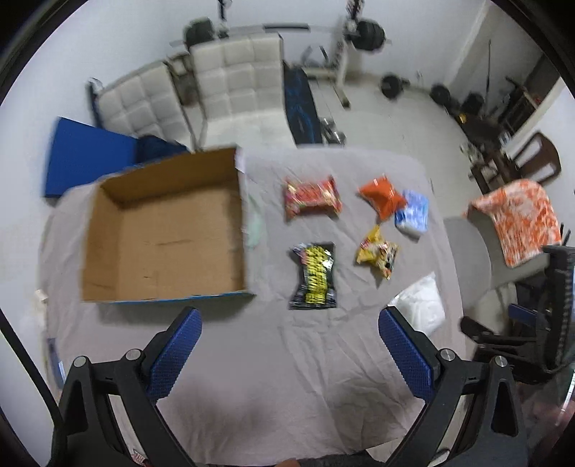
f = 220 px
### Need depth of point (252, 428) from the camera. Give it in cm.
27.7cm

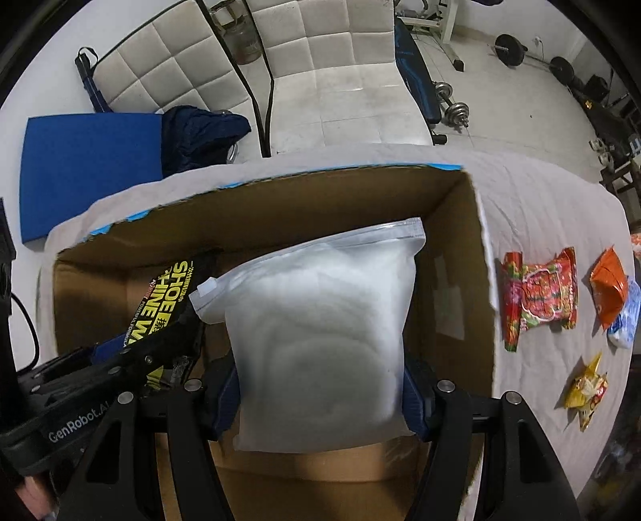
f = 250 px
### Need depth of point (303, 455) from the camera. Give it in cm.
18.4cm

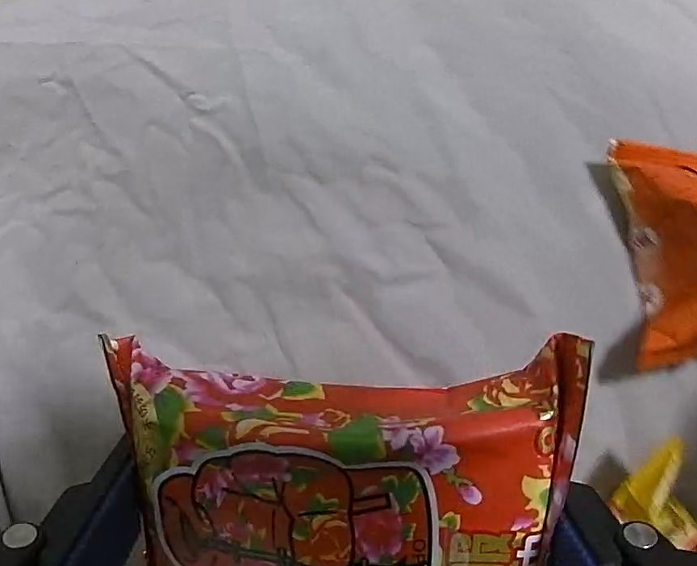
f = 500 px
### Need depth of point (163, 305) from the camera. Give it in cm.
15.3cm

